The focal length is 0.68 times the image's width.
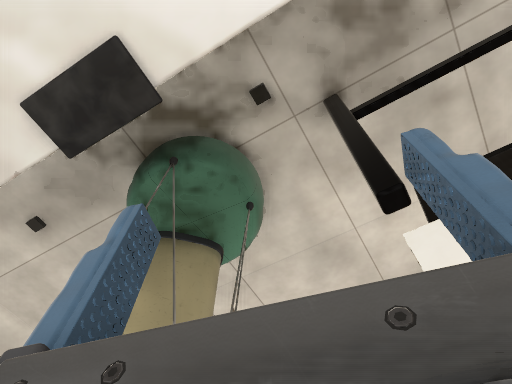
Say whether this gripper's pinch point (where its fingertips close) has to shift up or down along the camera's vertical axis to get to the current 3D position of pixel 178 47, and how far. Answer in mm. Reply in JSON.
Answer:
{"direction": "up", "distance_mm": 189}

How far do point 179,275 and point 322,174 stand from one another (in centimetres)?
69.8

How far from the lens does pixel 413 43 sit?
1.211m

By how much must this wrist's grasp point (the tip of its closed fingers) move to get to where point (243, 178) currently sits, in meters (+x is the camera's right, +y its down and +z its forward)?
(-0.051, -0.047, 1.118)

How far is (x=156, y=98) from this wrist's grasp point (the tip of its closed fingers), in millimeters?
390

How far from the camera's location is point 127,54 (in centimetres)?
46.3

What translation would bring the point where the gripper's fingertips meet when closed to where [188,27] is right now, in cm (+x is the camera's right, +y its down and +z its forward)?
(-9.3, -20.9, 30.1)

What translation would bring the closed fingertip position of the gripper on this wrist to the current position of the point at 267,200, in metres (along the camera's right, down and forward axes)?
(0.043, 0.038, 1.376)

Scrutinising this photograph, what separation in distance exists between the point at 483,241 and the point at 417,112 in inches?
54.79

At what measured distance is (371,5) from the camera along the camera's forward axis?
1.155m

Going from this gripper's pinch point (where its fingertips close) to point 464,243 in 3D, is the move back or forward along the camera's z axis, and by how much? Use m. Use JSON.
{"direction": "back", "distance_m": 0.051}

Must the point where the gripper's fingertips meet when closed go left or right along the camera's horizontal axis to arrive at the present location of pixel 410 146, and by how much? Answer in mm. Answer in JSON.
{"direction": "right", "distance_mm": 51}

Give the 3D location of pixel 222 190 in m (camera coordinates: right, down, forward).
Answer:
(-0.119, -0.005, 1.255)

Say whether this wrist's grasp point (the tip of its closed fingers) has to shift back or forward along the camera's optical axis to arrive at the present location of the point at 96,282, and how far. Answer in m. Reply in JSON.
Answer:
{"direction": "back", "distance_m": 0.039}

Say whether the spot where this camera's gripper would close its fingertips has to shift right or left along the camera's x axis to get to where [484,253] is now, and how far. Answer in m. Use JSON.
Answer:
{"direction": "right", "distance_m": 0.053}

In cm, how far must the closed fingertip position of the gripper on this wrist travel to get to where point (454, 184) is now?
7.2

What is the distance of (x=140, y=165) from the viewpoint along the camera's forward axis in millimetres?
1317

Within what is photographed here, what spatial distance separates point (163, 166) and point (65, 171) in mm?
529

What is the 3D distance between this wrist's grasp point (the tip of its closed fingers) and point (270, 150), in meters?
1.271

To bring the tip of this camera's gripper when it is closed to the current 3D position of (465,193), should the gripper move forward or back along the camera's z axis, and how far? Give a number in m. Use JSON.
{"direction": "back", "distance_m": 0.056}
